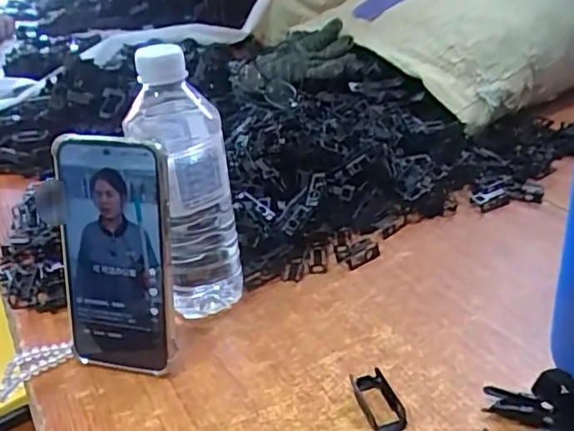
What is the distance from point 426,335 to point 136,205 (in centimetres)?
23.3

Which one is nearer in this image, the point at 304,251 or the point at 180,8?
the point at 304,251

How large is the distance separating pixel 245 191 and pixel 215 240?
102mm

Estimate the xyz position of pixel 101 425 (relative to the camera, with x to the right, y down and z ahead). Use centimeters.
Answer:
(-12.4, 14.0, 39.0)

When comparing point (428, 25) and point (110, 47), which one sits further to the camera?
point (110, 47)

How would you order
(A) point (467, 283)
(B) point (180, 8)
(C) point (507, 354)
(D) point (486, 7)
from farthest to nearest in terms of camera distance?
1. (B) point (180, 8)
2. (D) point (486, 7)
3. (A) point (467, 283)
4. (C) point (507, 354)

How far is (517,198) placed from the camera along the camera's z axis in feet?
1.95

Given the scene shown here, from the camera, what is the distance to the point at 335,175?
0.57 metres

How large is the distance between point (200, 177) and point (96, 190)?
71 millimetres

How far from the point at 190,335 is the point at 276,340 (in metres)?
0.07

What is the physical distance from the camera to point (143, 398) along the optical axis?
0.41m

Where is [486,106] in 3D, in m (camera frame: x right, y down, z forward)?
(0.233, -0.128, 0.684)

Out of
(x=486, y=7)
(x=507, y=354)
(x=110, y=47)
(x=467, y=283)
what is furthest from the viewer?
(x=110, y=47)

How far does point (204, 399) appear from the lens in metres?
0.40

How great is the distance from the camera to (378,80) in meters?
0.74

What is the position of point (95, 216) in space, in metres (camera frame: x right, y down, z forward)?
(-0.133, 0.001, 0.406)

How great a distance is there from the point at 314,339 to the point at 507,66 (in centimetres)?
44.1

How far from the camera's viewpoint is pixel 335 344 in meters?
0.44

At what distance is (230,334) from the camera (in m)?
0.46

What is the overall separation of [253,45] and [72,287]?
2.517 feet

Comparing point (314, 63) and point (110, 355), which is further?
point (314, 63)

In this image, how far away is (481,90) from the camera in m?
0.69

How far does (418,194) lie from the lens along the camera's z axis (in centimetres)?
57.0
